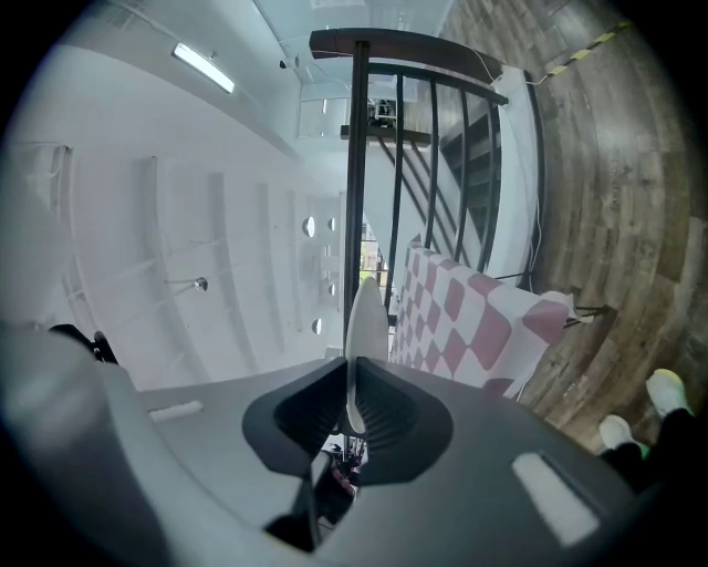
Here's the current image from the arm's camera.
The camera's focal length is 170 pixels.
Question: When you look at this picture and think about how far things are from the camera, which would you say is nearer, the surface at (x=443, y=348) or the surface at (x=474, y=187)?
Options: the surface at (x=443, y=348) | the surface at (x=474, y=187)
Answer: the surface at (x=443, y=348)

Question: Estimate the camera's range to the surface at (x=266, y=131).
Options: 10.0 ft | 19.5 ft | 5.2 ft
Answer: 5.2 ft

Question: Tell me how far into the scene the surface at (x=424, y=189) sits, measured from the camera.
Options: 11.8 ft | 21.5 ft | 6.5 ft
Answer: 6.5 ft

Question: whether the surface at (x=295, y=142) is farther from the viewer than the surface at (x=441, y=210)
Options: Yes | No
Answer: Yes

Question: What's the depth to the surface at (x=470, y=307)?
Options: 1.7 ft | 0.9 ft | 3.0 ft
Answer: 0.9 ft

Question: What's the length of the vector from the surface at (x=295, y=142) to the surface at (x=441, y=210)?
Options: 10.2 ft | 6.1 ft | 17.3 ft
Answer: 10.2 ft

